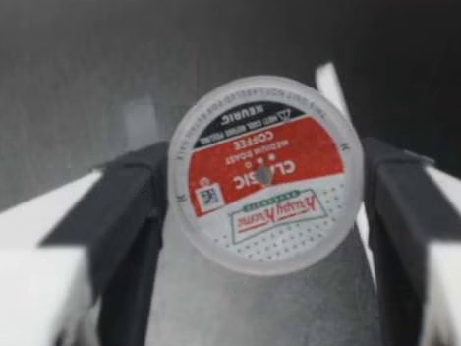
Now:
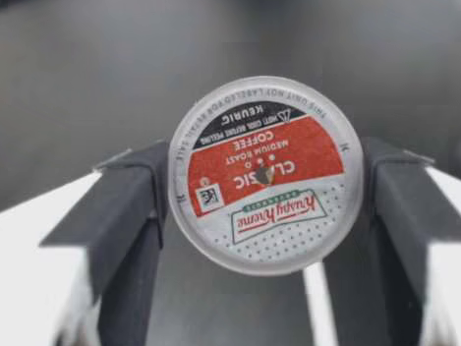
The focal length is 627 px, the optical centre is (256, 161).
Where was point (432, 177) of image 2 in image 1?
on the gripper
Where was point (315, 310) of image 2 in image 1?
hidden
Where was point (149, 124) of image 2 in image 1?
out of view
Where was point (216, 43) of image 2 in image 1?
out of view
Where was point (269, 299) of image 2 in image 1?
hidden
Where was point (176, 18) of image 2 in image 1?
out of view
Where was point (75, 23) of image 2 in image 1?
out of view
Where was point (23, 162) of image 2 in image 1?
out of view
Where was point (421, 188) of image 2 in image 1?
on the gripper
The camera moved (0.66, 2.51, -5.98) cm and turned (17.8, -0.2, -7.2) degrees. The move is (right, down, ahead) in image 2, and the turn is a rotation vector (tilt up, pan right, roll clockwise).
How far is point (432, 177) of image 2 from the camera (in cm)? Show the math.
Same point in image 1: it moves with the camera, so can't triangulate
Depth ≈ 9.6 cm
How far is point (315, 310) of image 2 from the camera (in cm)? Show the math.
Same point in image 1: hidden, so can't triangulate
Depth ≈ 33.9 cm
